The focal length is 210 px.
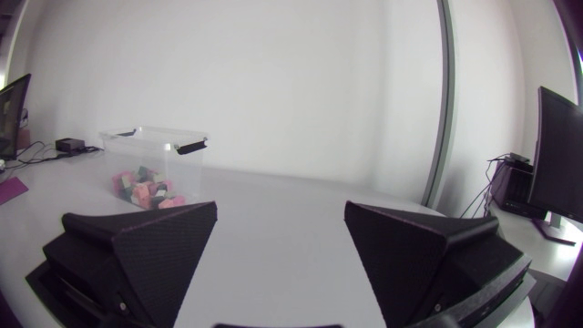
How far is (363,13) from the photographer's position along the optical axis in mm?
679

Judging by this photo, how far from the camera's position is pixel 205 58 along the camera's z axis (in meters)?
0.728

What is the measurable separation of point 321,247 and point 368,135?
55.2 cm

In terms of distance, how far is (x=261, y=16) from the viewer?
0.692 metres

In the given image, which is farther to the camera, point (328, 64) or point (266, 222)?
point (328, 64)

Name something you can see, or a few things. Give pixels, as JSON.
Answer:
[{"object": "container", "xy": [151, 137]}]

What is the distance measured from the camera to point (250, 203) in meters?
0.542

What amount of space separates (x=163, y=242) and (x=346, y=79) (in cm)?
80.9

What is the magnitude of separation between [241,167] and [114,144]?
0.511m

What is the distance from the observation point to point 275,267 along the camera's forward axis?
0.312m

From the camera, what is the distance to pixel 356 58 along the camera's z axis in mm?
725

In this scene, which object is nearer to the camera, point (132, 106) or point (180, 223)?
point (180, 223)

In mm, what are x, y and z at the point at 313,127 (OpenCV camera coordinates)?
(117, -101, 782)

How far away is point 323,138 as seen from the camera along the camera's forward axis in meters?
0.791

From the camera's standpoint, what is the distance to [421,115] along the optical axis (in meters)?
0.765

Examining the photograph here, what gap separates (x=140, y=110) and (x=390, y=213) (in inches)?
39.68

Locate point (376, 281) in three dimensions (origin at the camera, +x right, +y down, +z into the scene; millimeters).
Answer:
(38, 52, 66)

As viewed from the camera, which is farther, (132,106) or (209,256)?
(132,106)
